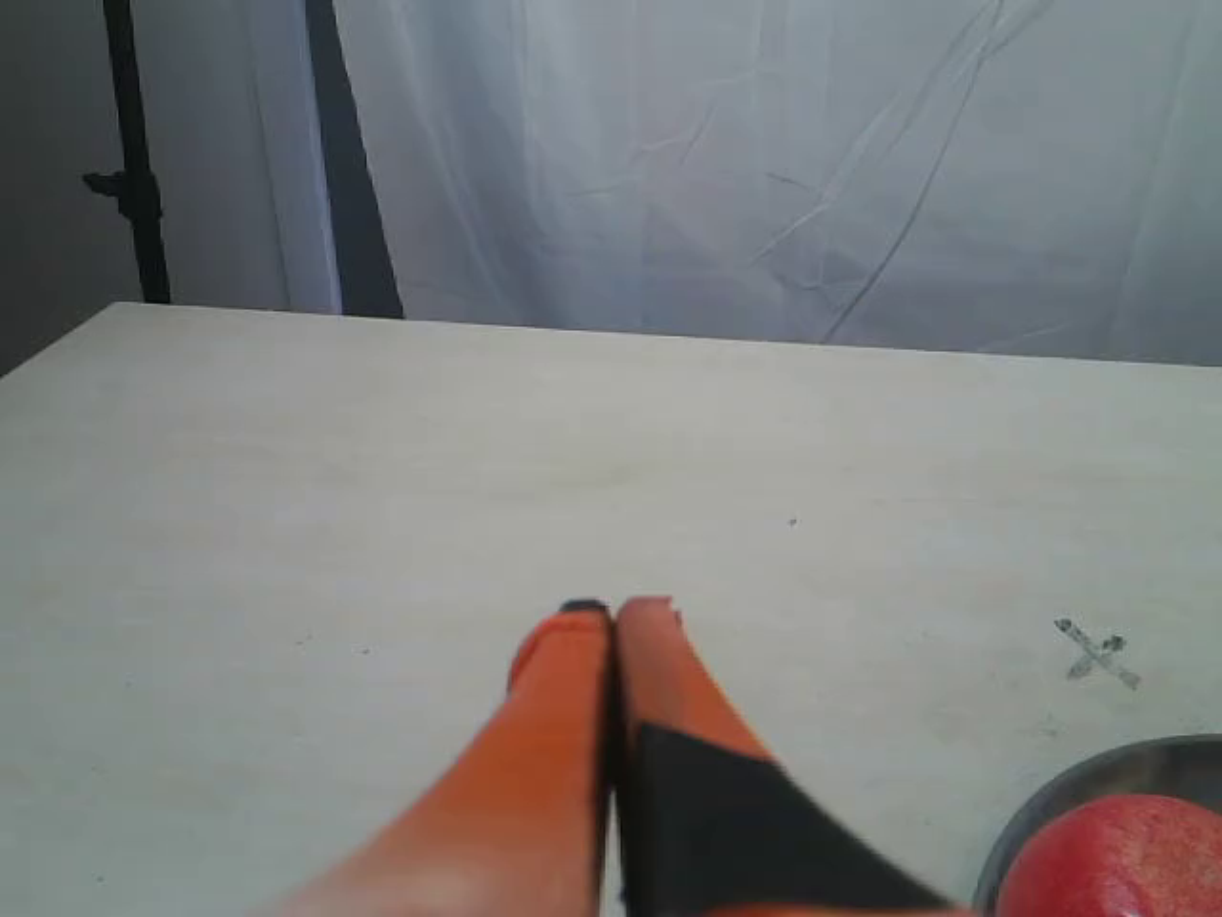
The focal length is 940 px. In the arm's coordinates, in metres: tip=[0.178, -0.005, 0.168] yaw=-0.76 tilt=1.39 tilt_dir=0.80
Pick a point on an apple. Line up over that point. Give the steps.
Apple: pixel (1117, 866)
Going straight down, the gripper lands: below the image
Error right in the image ≈ 0.146 m
Error up in the image ≈ 0.074 m
Image right, in the arm's axes = (cos(yaw), sin(yaw)) = (cos(-0.76), sin(-0.76)) = (0.725, -0.689)
Image up, in the arm's axes = (-sin(yaw), cos(yaw)) = (0.689, 0.725)
Move = error right × image right + error up × image up = 0.146 × (0.725, -0.689) + 0.074 × (0.689, 0.725) = (0.157, -0.047) m
Target = tip + move = (0.178, -0.005) + (0.157, -0.047) = (0.335, -0.052) m
Length of the move = √(0.157² + (-0.047)²) = 0.164 m
Lined up before moving (within 0.02 m)? 0.164 ≥ 0.02, so no
